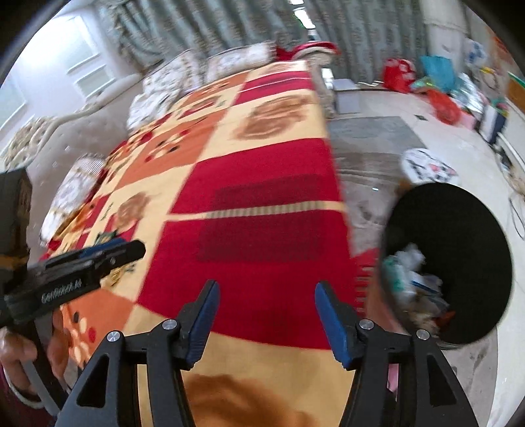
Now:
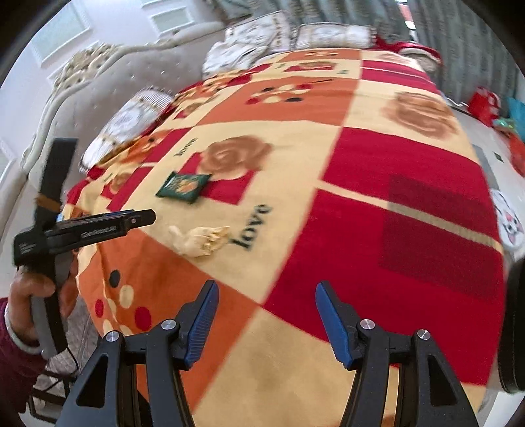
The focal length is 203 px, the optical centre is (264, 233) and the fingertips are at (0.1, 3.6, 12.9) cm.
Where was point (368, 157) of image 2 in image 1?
[206, 181]
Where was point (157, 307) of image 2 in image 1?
[99, 324]
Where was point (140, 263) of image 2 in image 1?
[87, 300]
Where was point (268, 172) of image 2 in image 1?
[145, 218]
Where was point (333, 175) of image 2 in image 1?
[177, 207]
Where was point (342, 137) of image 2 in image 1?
[192, 173]
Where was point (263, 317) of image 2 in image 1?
[136, 309]
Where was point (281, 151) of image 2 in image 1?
[155, 199]
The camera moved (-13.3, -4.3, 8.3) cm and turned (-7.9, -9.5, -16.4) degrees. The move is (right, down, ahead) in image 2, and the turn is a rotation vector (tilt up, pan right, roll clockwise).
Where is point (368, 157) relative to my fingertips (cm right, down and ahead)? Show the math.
Match in image 1: (206, 181)
Lens distortion: too large to triangulate
Depth by eye ≈ 20.2 cm
Right of the camera ≈ 12.2 cm
Down from the camera ≈ -8.9 cm
From the fingertips = (right, down, depth) - fingertips = (12.2, -8.9, 20.2) - (0.1, 3.6, 12.9) = (12.1, -12.5, 7.3) cm
Between the fingers? no
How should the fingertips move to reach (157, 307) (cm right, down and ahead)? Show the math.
Match in image 1: (99, 324)
Lens distortion: too large to triangulate
Depth by eye ≈ 18.4 cm
Right of the camera ≈ -11.4 cm
Down from the camera ≈ 7.9 cm
From the fingertips = (right, down, depth) - fingertips = (-11.4, 7.9, 18.4) - (0.1, 3.6, 12.9) = (-11.5, 4.3, 5.5) cm
Between the fingers? no
